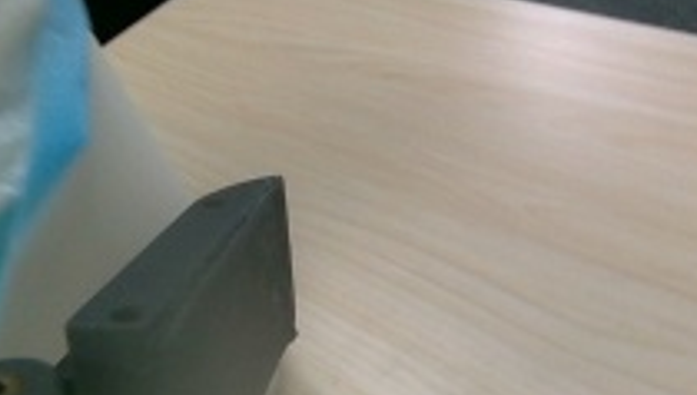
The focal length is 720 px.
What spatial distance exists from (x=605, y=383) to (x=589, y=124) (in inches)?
6.71

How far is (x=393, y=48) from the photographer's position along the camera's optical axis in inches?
20.76

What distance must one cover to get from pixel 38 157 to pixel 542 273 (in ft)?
0.79

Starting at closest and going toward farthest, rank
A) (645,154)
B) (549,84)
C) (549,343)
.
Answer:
1. (549,343)
2. (645,154)
3. (549,84)

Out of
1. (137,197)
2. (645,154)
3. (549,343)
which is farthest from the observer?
(645,154)

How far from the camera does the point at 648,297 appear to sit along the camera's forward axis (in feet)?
1.08

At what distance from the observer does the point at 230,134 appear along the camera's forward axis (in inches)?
20.10

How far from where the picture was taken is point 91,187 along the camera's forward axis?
0.742 feet

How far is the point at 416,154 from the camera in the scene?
44.3cm

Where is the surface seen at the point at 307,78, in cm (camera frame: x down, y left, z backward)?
(-8.7, 2.8, -53.3)

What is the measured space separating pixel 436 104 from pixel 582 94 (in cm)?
9.5

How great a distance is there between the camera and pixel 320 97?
0.51 m

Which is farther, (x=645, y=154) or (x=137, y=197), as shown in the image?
(x=645, y=154)

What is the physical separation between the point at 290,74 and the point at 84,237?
1.074 feet

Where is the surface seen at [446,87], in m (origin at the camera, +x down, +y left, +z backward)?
(-0.074, -0.066, -0.480)

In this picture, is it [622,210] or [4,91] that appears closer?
[4,91]

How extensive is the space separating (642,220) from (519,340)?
0.09 meters

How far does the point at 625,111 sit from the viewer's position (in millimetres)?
415

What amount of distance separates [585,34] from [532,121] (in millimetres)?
94

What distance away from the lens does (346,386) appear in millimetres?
349

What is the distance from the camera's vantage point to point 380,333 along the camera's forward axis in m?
0.36

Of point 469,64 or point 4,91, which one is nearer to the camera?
point 4,91

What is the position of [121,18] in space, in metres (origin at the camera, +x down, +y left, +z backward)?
(-0.358, 0.440, -1.526)
